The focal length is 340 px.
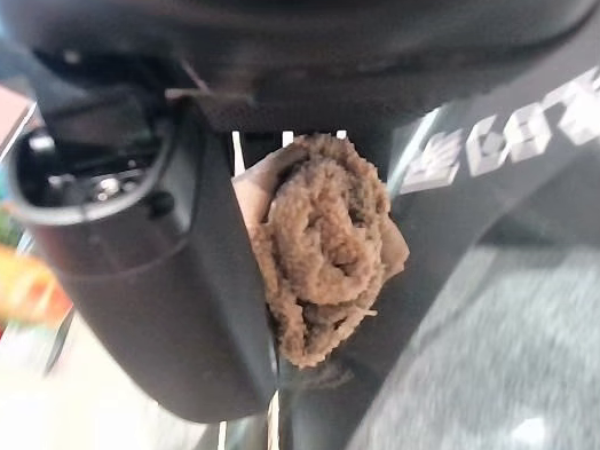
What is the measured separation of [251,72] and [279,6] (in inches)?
0.43

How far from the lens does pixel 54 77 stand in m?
0.05

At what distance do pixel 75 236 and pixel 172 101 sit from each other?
0.091 feet

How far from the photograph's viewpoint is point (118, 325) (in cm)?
6.8

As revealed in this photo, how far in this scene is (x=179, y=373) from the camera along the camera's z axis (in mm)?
79

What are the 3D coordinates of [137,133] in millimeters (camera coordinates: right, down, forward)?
(-27, -15, 57)

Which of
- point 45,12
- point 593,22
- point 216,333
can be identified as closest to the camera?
point 45,12

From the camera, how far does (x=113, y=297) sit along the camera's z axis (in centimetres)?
6.3

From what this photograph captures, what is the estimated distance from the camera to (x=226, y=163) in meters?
0.07

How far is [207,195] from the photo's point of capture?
66 millimetres

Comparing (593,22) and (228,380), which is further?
(593,22)

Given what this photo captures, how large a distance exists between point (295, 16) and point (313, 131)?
0.100ft

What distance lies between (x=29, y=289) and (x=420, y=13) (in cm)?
49.6

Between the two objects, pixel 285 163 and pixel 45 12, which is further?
pixel 285 163

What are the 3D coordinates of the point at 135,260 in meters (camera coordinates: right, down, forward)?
(-0.029, 0.006, 0.058)

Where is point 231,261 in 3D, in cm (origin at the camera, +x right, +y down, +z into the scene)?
(-1.5, 0.8, 7.5)

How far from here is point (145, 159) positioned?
59mm

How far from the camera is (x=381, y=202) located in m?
0.09

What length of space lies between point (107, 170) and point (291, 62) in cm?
3.6

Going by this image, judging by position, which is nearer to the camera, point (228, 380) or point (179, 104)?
point (179, 104)

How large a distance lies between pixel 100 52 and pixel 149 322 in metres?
0.05

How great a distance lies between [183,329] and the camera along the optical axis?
0.07 m

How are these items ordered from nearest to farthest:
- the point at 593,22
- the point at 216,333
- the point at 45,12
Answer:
the point at 45,12, the point at 216,333, the point at 593,22
